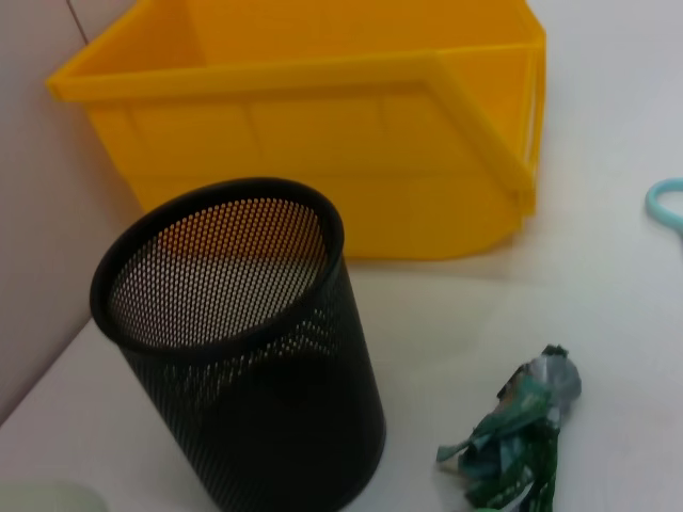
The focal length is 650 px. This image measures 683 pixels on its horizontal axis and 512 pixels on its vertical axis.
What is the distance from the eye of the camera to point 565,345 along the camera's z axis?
0.930 ft

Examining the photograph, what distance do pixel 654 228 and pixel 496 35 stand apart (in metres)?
0.137

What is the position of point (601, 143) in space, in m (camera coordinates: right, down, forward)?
(0.157, -0.068, 0.387)

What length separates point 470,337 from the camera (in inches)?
11.69

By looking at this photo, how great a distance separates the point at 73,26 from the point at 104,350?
168 millimetres

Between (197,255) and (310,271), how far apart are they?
4.3 centimetres

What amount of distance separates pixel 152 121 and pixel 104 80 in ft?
0.089

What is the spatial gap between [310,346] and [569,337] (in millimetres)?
141

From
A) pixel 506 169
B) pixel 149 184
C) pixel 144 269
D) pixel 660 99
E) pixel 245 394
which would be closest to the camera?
pixel 245 394

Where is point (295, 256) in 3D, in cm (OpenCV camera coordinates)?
(-1.5, -0.1, 24.6)

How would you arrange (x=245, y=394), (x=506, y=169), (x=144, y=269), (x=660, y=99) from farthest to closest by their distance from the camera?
(x=660, y=99), (x=506, y=169), (x=144, y=269), (x=245, y=394)

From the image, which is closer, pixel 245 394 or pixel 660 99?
pixel 245 394

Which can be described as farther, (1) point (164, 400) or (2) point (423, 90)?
(2) point (423, 90)

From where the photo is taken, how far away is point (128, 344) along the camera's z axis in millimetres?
188

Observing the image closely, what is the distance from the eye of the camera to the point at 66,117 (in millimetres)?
338

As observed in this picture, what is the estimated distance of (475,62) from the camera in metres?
0.376

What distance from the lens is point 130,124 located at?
12.39 inches

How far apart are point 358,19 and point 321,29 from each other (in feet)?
0.077

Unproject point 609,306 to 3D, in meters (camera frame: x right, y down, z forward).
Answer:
(0.124, 0.022, 0.294)

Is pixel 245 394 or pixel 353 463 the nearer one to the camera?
pixel 245 394

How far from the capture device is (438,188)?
0.972 feet

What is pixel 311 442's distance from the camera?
0.227 metres

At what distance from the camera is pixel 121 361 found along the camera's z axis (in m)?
0.333
